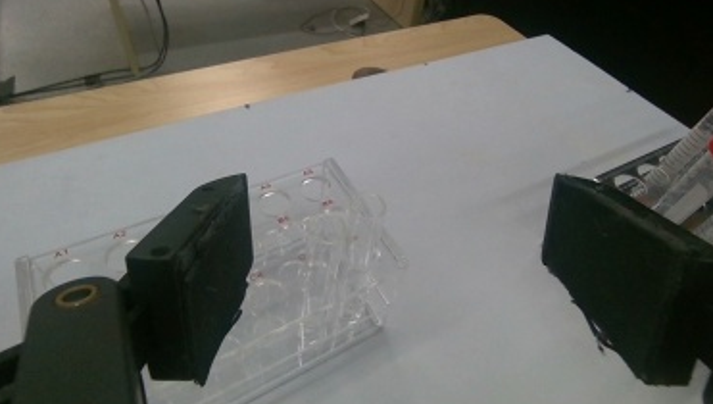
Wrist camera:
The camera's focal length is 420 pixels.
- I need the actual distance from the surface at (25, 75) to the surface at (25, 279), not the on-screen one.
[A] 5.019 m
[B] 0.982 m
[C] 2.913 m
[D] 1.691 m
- D
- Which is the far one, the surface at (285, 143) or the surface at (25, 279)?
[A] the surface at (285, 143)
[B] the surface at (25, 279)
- A
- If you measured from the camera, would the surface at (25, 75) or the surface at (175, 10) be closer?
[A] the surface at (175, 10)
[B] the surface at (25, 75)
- B
